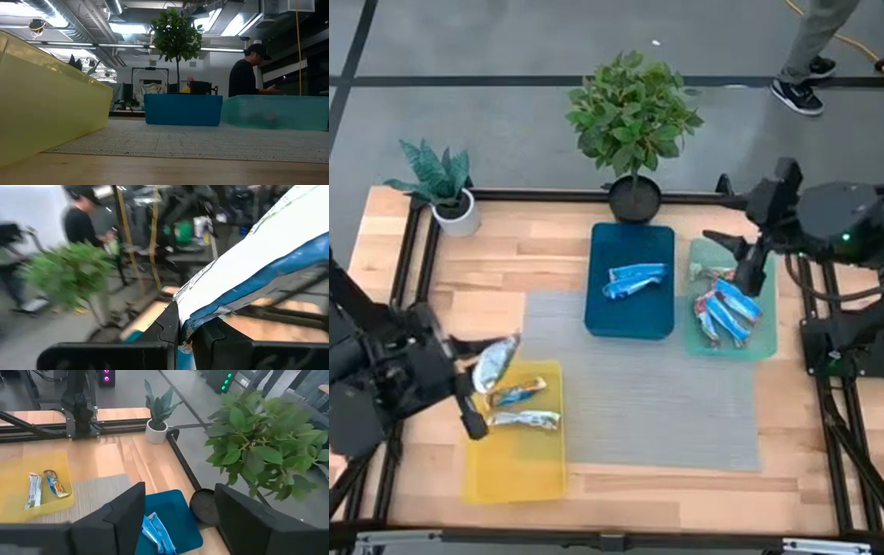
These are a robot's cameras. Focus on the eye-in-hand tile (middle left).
What is the depth value of the wrapper near (191, 319), in cm? Tell me briefly. Answer: In this image, the depth of the wrapper near (191, 319) is roughly 8 cm.
What is the depth value of the surface at (255, 281), in cm? Tell me briefly. Answer: In this image, the depth of the surface at (255, 281) is roughly 7 cm.
What is the depth value of the surface at (13, 285), in cm? Tell me briefly. Answer: In this image, the depth of the surface at (13, 285) is roughly 301 cm.
What is the depth value of the surface at (65, 287), in cm? Tell me briefly. Answer: In this image, the depth of the surface at (65, 287) is roughly 41 cm.
What is the depth value of the surface at (107, 258), in cm? Tell me briefly. Answer: In this image, the depth of the surface at (107, 258) is roughly 48 cm.
